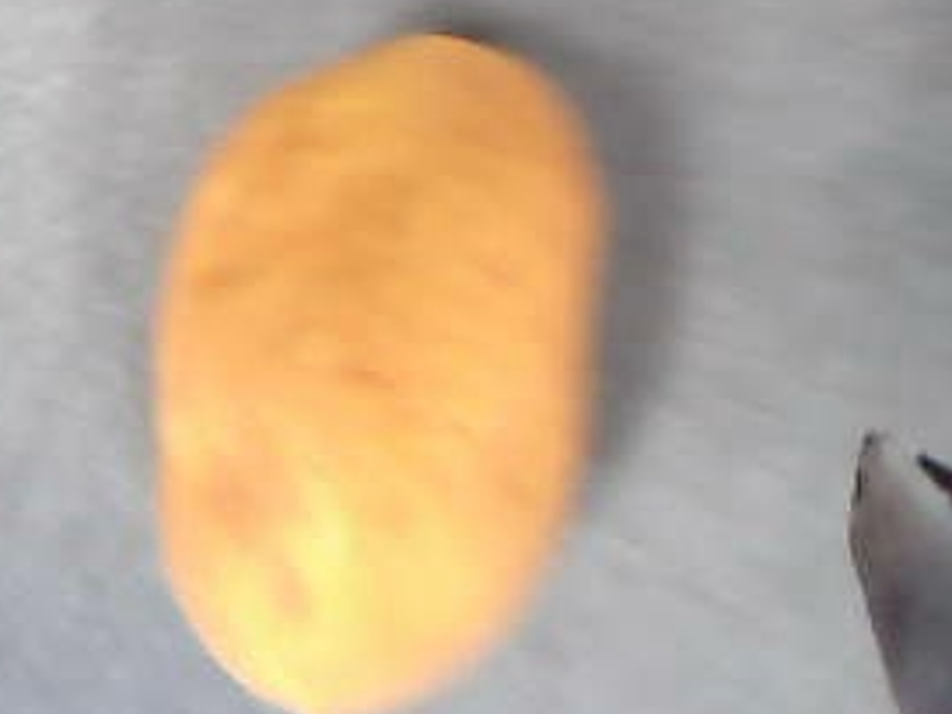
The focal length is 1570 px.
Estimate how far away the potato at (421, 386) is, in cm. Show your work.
True span ≈ 6.1 cm
Edge pixels: (155, 368), (592, 399)
Span in pixels = √((592 - 155)² + (399 - 368)²) = 438 px
Distance from the camera = focal length · true span / span in pixels = 1570 · 6.1 / 438 = 21.9 cm
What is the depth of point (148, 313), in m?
0.256
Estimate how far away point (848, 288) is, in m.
0.244
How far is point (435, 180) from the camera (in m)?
0.212
